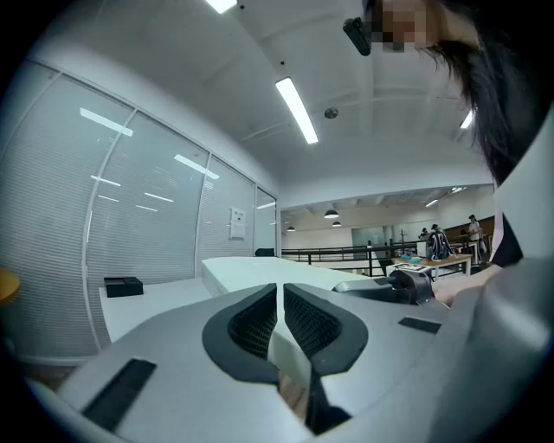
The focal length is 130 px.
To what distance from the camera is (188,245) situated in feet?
3.97

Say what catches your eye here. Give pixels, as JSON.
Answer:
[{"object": "board", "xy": [251, 270]}, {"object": "table", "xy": [147, 303]}]

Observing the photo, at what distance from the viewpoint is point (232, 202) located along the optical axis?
1.86m

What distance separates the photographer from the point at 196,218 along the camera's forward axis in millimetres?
1337

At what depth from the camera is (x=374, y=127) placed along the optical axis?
207.4cm

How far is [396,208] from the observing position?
17.057 ft

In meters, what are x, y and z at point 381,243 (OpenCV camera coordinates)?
(5.483, 1.195, 5.820)

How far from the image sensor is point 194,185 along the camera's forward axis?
4.347 ft

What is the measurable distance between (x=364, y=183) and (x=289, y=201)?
1.75 m

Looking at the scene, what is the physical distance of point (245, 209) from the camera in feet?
6.90

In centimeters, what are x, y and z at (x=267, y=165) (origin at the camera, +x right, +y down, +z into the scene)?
(-22.8, -129.6, 291.2)

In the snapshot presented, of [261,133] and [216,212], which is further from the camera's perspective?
[261,133]

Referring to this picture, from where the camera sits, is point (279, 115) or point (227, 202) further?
point (279, 115)

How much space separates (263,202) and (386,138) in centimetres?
324.7

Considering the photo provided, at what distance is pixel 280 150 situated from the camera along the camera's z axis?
3.00m

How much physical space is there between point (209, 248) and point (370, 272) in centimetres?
286.7

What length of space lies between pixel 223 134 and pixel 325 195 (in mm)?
2302

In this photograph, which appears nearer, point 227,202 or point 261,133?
point 227,202
